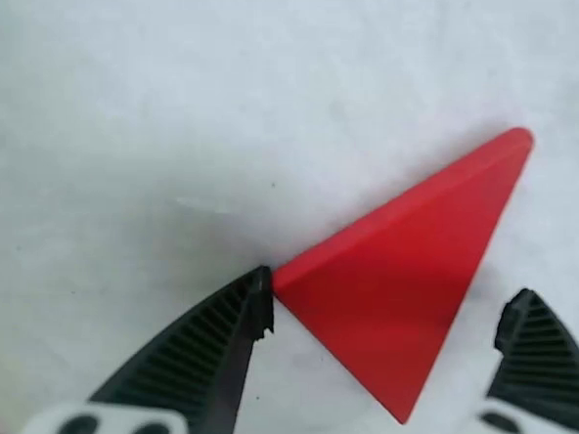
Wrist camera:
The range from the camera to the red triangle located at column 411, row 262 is 4.5 in.
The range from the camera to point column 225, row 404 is 3.7 in.
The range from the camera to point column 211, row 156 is 4.1 in.
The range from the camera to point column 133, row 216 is 4.5 in.
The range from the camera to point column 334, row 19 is 3.4 in.
